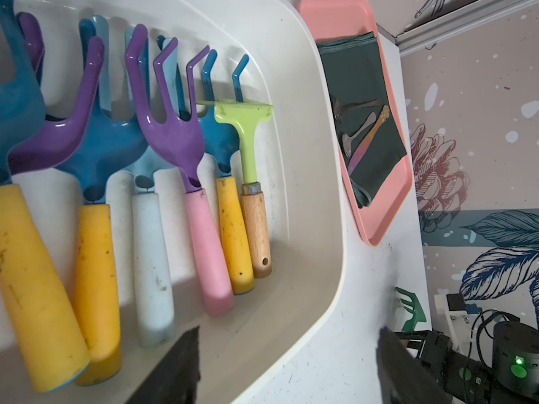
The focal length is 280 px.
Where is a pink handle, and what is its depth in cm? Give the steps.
Pixel: (210, 260)
Endpoints: (195, 191), (221, 315)
Apparent size = sqrt((221 - 195)^2 + (315 - 191)^2) = 127 px
Actual size ≈ 10.0 cm
Depth = focal length * actual size / apparent size = 280 * 10.0 / 127 = 22.0 cm
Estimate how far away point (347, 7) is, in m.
0.503
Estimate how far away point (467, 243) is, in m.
0.706
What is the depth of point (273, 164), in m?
0.327
